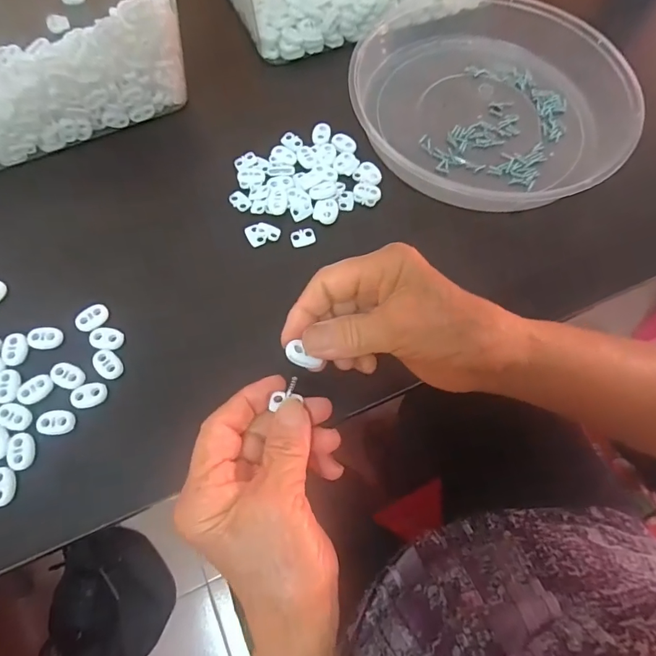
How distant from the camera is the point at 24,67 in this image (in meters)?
0.316

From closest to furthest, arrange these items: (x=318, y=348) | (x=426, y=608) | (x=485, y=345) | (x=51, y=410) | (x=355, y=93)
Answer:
(x=485, y=345) < (x=318, y=348) < (x=51, y=410) < (x=426, y=608) < (x=355, y=93)

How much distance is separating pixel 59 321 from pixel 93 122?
17.4 cm

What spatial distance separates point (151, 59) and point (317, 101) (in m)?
0.140

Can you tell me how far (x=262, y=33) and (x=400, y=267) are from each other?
1.020 ft

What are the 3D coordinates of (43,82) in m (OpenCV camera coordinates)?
(-0.203, -0.175, 0.310)

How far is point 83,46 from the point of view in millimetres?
304

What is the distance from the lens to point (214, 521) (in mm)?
198

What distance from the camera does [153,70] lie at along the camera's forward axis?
0.341 metres

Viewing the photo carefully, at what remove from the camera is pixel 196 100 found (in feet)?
1.288

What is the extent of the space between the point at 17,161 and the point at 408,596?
460 mm

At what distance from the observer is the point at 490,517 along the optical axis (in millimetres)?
387

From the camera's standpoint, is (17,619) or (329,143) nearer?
(329,143)

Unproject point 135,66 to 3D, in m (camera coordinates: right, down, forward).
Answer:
(-0.148, -0.202, 0.337)

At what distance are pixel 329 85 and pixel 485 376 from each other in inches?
12.27

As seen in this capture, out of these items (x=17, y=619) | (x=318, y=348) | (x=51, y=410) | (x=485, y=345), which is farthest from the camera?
(x=17, y=619)

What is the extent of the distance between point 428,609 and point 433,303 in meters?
0.228

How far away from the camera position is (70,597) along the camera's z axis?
32.96 inches

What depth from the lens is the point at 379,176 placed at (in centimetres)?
36.4

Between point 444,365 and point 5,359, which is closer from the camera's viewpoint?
point 444,365

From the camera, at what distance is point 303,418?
0.238 metres

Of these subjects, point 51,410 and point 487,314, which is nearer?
point 487,314

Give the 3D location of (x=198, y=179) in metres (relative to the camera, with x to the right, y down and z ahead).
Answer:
(-0.106, -0.121, 0.359)
